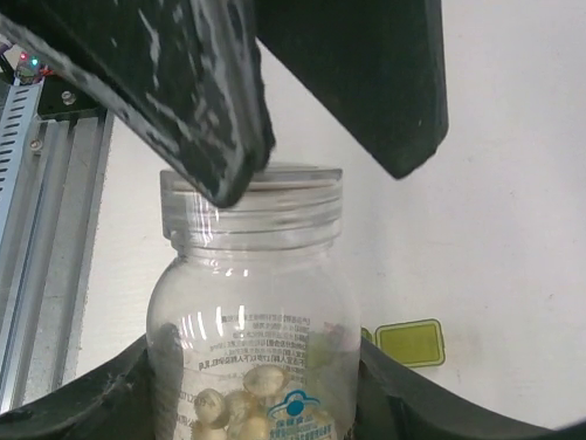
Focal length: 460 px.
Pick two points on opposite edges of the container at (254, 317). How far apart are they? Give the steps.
Real span ~ 4.7 cm
Opposite edges: (151, 361), (358, 361)
Apparent span = 358 - 151 = 207 px
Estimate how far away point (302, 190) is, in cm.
9.1
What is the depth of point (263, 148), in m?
0.06
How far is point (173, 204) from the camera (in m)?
0.09
